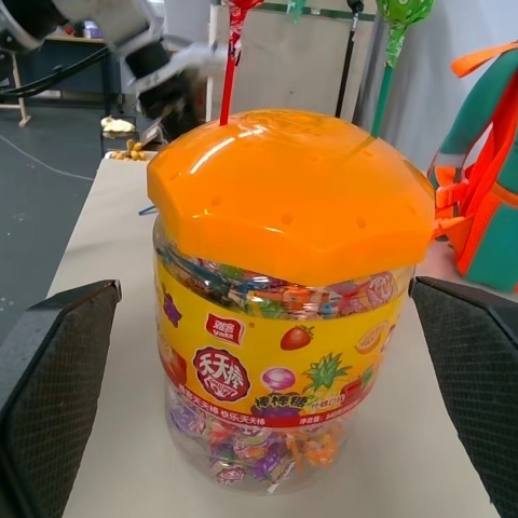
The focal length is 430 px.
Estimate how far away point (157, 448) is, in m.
0.257
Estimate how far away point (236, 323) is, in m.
0.165
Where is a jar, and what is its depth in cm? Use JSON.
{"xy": [282, 314], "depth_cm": 15.9}
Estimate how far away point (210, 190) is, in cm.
15.6
